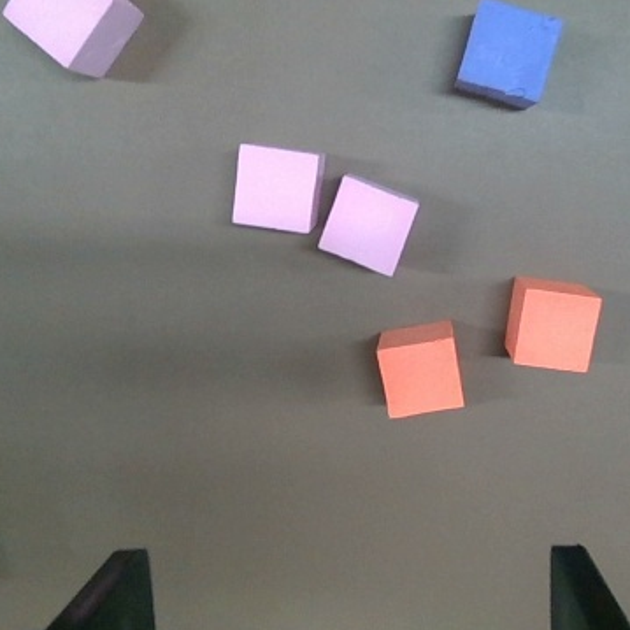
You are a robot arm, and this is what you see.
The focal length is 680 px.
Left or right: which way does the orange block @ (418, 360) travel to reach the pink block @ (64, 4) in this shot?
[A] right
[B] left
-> B
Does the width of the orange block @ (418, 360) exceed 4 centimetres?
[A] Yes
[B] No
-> A
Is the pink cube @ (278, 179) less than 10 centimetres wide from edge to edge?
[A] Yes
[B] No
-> A
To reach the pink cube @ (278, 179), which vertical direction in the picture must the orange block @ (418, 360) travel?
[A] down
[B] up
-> B
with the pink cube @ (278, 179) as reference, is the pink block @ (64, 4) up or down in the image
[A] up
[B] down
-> A
